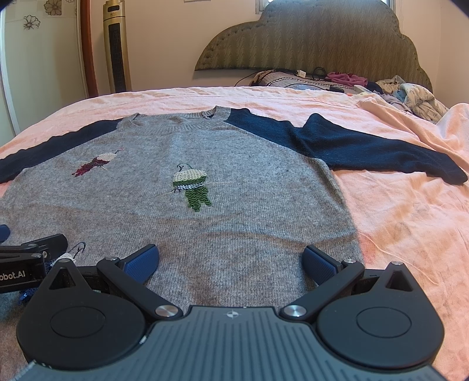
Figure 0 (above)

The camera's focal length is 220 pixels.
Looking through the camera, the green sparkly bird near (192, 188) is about eight inches away.
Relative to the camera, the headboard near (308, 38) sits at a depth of forty-two inches.
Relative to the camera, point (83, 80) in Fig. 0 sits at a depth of forty-two inches.
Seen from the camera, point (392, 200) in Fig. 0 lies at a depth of seven inches.
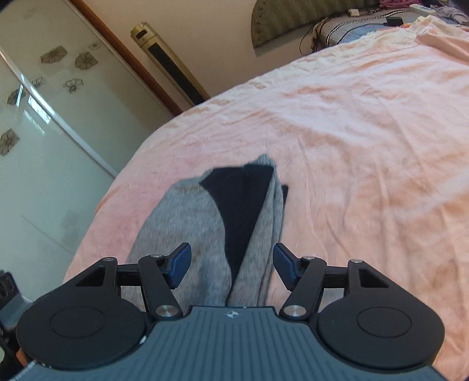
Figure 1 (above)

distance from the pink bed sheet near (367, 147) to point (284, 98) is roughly nine inches
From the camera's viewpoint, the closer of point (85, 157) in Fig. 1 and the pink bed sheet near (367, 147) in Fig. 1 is the pink bed sheet near (367, 147) in Fig. 1.
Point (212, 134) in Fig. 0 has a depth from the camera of twelve inches.
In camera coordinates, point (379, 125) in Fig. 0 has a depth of fourteen inches.
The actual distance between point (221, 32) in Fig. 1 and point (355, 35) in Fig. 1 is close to thirty-three inches.
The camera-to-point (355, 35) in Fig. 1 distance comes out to twenty inches.
